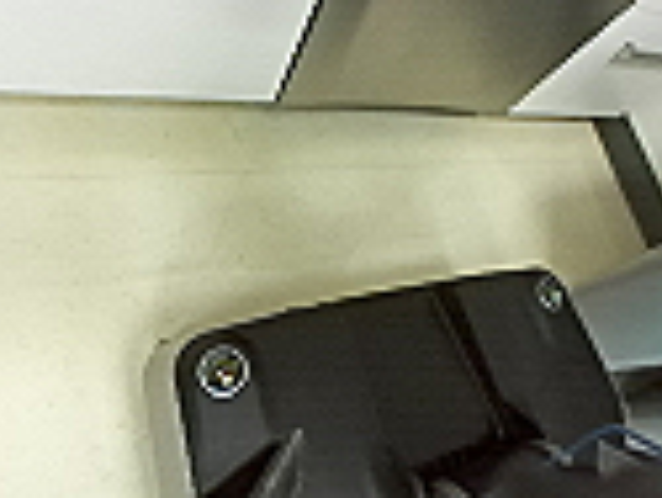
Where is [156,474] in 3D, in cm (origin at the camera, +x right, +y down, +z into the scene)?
(-26.0, 33.9, 74.6)

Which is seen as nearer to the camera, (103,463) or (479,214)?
(103,463)

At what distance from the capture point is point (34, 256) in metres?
0.814

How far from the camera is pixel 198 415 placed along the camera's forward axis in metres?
0.532

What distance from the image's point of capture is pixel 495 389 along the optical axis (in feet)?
2.179

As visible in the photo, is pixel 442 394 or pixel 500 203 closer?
pixel 442 394

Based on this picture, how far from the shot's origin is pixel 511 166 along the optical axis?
1297mm

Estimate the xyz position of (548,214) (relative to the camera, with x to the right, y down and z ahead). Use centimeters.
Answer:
(60.3, -9.6, 129.0)

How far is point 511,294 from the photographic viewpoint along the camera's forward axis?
2.472 ft

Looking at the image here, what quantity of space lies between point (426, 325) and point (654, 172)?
3.619ft

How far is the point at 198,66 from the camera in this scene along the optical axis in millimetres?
816

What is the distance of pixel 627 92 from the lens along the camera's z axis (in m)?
1.296

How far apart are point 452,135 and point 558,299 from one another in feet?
2.021

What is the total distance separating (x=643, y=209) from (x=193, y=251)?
4.327 feet

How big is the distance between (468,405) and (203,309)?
478 millimetres

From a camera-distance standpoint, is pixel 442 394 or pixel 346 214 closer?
pixel 442 394

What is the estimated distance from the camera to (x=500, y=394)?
25.96 inches

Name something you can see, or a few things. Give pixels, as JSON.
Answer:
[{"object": "dishwasher", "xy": [458, 55]}]
